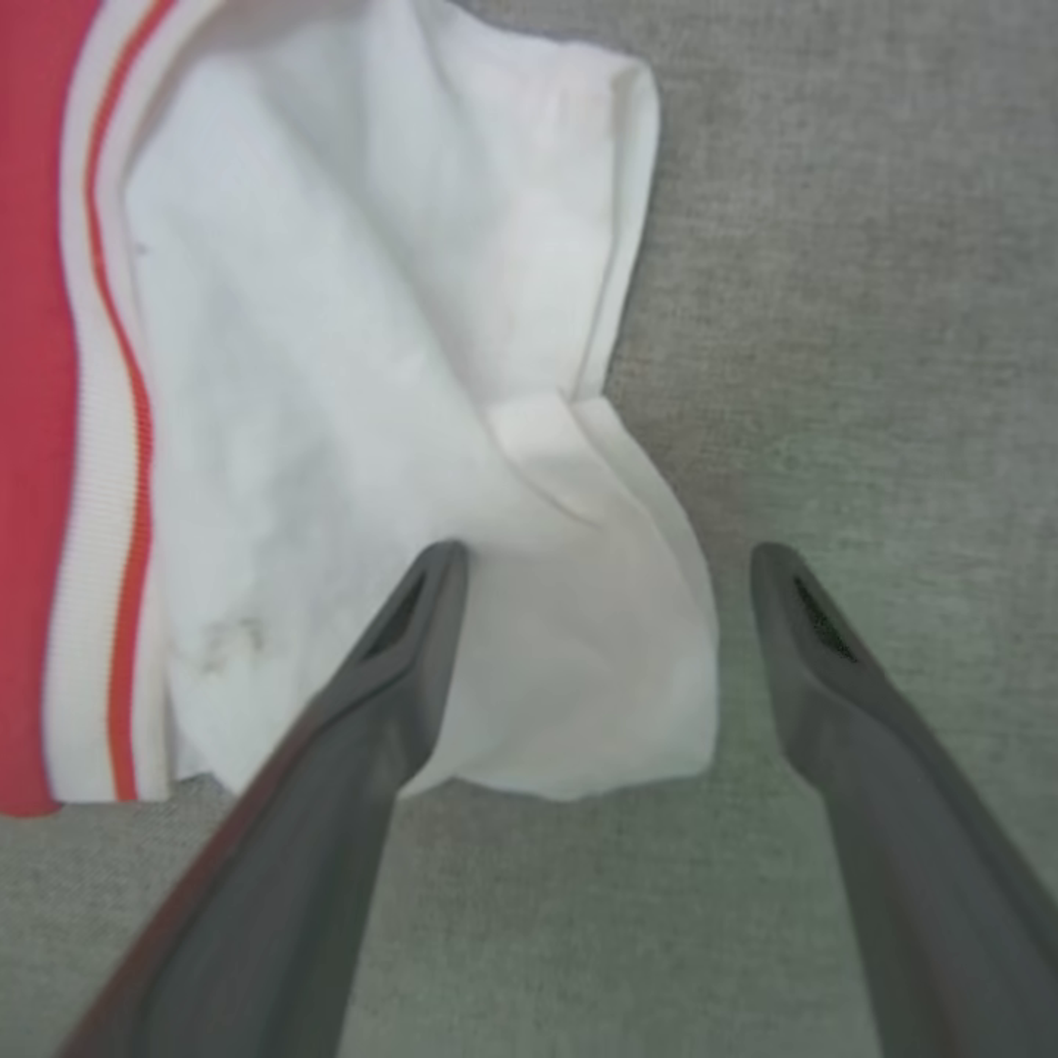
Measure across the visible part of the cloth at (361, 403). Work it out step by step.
Actual size: about 6.4 cm
Edge pixels: (157, 421), (599, 383)
Size in pixels = sqrt((599 - 157)^2 + (421 - 383)^2) = 444 px
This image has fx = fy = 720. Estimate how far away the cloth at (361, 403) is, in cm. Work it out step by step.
Distance from the camera = focal length * actual size / size in pixels = 720 * 6.4 / 444 = 10.4 cm
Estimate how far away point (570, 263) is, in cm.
10.6
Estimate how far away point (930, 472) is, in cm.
11.4
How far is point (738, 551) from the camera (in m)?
0.116
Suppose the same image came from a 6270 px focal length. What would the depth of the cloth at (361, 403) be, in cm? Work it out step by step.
Distance from the camera = focal length * actual size / size in pixels = 6270 * 6.4 / 444 = 90.4 cm
